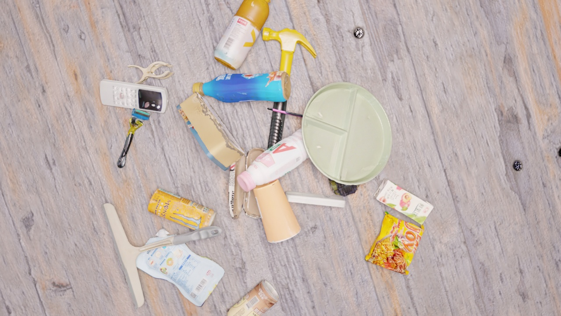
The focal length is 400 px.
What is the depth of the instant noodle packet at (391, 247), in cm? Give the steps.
Edge pixels: (404, 220), (386, 268)
Real size ≈ 11.9 cm
Apparent size = √((404 − 386)² + (268 − 220)²) = 51 px
Depth = focal length × real size ÷ apparent size = 400 × 11.9 ÷ 51 = 93.3 cm
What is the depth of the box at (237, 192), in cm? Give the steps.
Edge pixels: (254, 147), (250, 217)
Real size ≈ 15.5 cm
Apparent size = √((254 − 250)² + (217 − 147)²) = 70 px
Depth = focal length × real size ÷ apparent size = 400 × 15.5 ÷ 70 = 88.6 cm
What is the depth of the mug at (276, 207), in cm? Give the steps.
Edge pixels: (266, 184), (285, 240)
Real size ≈ 13.0 cm
Apparent size = √((285 − 266)² + (240 − 184)²) = 59 px
Depth = focal length × real size ÷ apparent size = 400 × 13.0 ÷ 59 = 88.1 cm
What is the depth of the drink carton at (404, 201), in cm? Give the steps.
Edge pixels: (378, 187), (428, 215)
Real size ≈ 13.2 cm
Apparent size = √((428 − 378)² + (215 − 187)²) = 57 px
Depth = focal length × real size ÷ apparent size = 400 × 13.2 ÷ 57 = 92.6 cm
